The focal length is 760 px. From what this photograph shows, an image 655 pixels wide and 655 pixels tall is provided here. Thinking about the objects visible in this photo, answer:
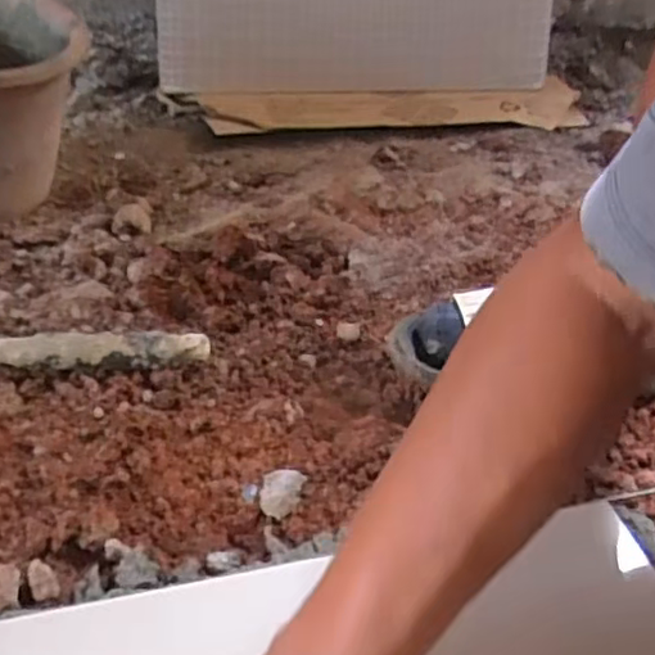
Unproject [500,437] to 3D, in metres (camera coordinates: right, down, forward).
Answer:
(0.067, 0.042, 0.302)

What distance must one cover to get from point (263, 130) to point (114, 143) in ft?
0.622

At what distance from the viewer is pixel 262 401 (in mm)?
617

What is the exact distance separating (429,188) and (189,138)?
1.040 ft

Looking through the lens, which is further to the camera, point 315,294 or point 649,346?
point 315,294

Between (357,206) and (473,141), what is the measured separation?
252mm

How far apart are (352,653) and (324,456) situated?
264 millimetres

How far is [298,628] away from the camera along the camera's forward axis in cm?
32.2

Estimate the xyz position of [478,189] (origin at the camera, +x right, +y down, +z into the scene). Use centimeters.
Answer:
(18.2, -16.8, 90.5)

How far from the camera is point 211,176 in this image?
2.907 feet

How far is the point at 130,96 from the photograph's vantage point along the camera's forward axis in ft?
3.427

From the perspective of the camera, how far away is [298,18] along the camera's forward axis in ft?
3.344

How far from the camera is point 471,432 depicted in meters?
0.308

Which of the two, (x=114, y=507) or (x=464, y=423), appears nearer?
(x=464, y=423)

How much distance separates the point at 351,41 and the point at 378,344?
552mm

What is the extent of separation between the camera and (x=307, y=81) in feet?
3.518

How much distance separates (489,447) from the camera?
0.303 m

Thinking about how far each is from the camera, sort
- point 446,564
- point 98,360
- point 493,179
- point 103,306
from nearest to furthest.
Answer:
point 446,564 < point 98,360 < point 103,306 < point 493,179

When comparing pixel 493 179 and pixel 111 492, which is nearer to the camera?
pixel 111 492

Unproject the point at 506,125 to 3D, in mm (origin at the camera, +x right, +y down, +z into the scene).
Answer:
(252, -286, 1046)

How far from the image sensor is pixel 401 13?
1.043 metres

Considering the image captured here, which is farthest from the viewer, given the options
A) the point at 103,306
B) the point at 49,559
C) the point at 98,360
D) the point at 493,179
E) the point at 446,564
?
the point at 493,179

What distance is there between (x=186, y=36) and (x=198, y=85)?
0.069m
